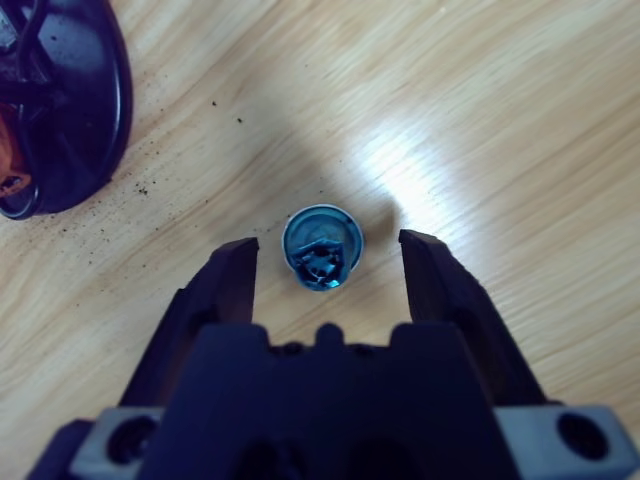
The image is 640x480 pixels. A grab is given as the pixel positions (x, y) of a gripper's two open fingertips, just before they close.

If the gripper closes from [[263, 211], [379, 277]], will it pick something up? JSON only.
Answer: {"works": true}

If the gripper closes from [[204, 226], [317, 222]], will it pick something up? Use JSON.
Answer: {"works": false, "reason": "finger_hits_object"}

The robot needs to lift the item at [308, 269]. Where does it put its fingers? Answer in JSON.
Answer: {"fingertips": [[268, 193], [370, 294]]}

